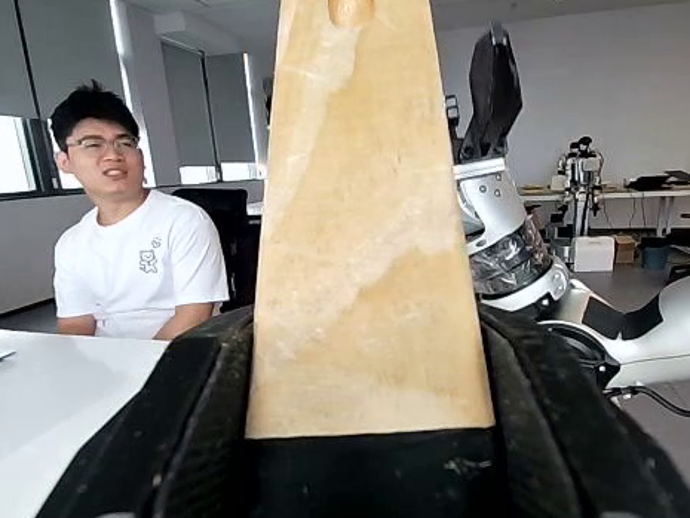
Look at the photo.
1. i need the depth for the point at column 521, row 422
Use mm. Return JSON.
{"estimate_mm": 60}
2. Report the depth value at the point at column 484, row 207. Use mm. Return JSON.
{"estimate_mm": 318}
3. Guess how far the point at column 442, row 377 is from the lens. Use mm. Return JSON.
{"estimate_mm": 72}
